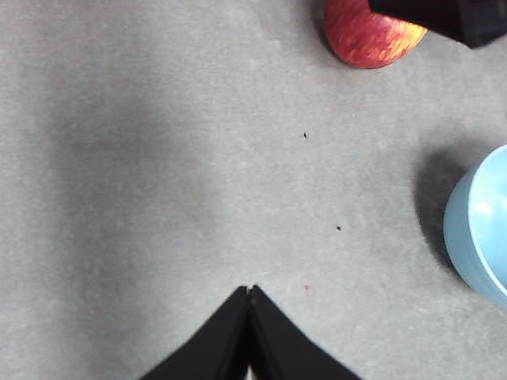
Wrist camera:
1. In a straight line, how far is the apple at (x=369, y=40) from the fingertips (centimeters)? Number only.
25.5
2. If the gripper were to line up with the blue bowl at (x=501, y=211), would it shift left or right?
right
3. How much approach distance remains between the fingertips and the blue bowl at (x=501, y=211) (centimeters)? Number only.
23.1
